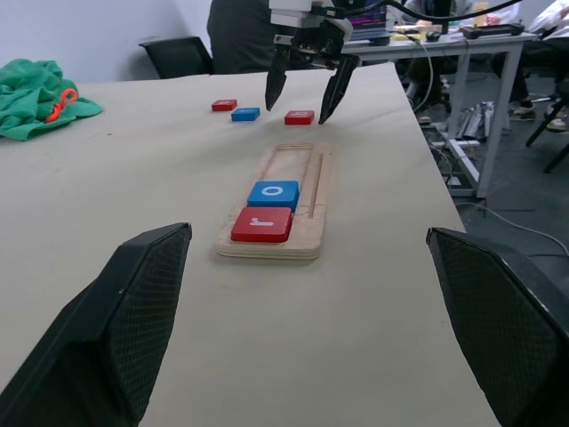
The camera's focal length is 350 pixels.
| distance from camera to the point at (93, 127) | 0.461 m |
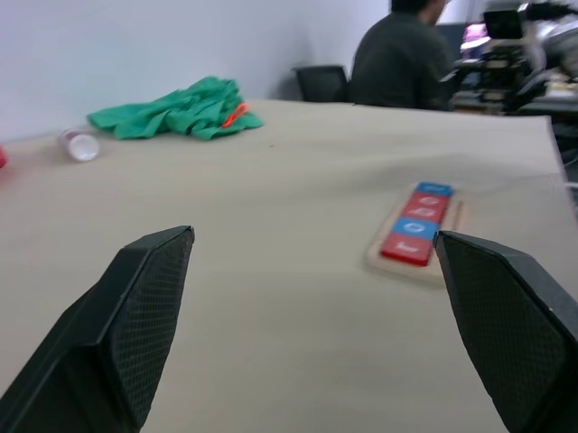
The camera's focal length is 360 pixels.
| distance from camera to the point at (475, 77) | 0.408 m |
